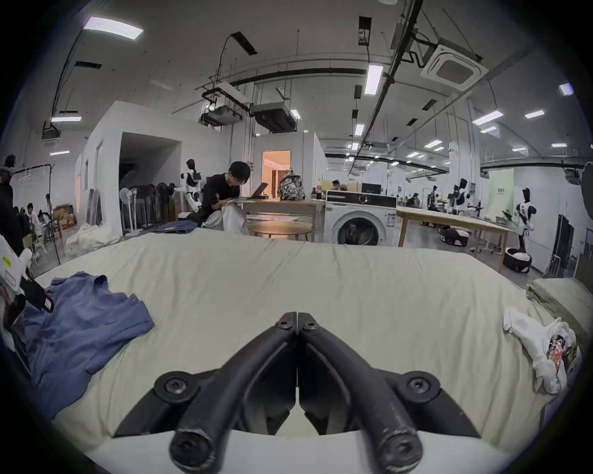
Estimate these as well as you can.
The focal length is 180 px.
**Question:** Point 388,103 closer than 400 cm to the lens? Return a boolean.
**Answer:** False

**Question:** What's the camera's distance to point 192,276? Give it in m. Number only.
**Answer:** 0.476

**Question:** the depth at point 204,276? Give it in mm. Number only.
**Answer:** 488

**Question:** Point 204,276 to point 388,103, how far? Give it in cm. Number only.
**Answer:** 880.8

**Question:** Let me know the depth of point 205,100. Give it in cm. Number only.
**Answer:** 438.1

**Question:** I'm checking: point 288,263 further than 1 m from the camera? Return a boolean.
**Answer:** False

